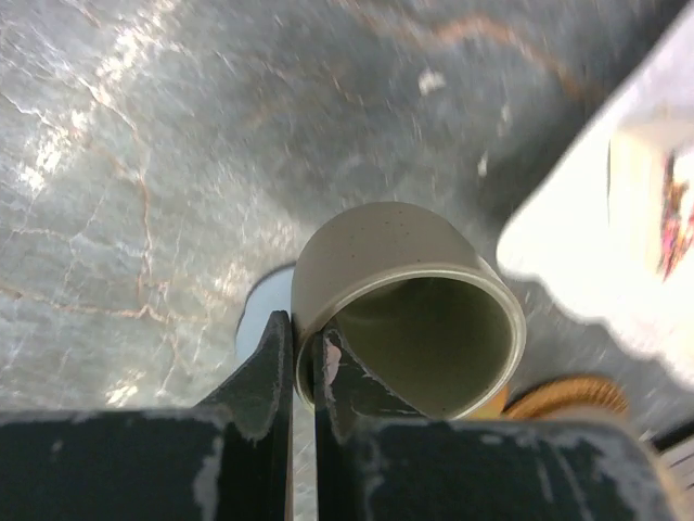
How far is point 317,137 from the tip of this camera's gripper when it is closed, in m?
0.085

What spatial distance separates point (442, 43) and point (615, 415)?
271 millimetres

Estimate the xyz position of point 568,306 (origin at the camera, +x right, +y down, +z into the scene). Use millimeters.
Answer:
(110, 23, 243)

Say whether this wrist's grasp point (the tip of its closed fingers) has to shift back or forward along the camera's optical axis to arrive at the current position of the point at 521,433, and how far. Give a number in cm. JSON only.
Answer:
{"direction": "back", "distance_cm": 11.5}

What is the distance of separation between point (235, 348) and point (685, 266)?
247 mm

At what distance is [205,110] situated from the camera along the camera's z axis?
0.181 m

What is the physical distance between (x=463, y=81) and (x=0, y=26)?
174 mm

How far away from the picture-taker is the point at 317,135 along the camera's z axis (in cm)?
19.5

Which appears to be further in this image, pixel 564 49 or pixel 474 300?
pixel 564 49

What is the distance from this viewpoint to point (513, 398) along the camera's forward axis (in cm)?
30.4

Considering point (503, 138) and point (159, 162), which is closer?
point (159, 162)

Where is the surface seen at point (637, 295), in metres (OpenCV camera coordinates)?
(0.155, 0.019, 0.263)

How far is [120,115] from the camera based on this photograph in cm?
17.4

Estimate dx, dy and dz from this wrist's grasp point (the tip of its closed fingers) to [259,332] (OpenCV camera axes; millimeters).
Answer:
(-31, 18, 87)

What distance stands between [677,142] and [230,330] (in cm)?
21.0

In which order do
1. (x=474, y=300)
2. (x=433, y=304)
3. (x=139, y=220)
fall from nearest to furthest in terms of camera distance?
(x=474, y=300), (x=433, y=304), (x=139, y=220)

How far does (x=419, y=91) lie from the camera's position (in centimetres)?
19.6

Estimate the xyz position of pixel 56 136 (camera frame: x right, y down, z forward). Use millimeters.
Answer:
(-112, -48, 172)

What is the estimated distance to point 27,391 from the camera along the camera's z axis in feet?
0.738

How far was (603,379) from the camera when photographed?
0.312 metres

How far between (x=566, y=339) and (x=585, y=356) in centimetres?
2.3

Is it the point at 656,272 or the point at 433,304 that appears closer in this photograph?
the point at 433,304

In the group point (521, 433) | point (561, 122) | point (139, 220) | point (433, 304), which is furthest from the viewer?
point (561, 122)

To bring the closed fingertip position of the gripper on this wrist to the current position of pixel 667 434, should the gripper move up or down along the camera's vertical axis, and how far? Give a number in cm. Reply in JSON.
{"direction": "down", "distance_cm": 10.9}

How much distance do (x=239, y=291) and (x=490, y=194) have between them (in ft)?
0.422

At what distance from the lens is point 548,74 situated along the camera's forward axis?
0.672 feet

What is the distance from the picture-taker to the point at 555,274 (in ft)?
0.766
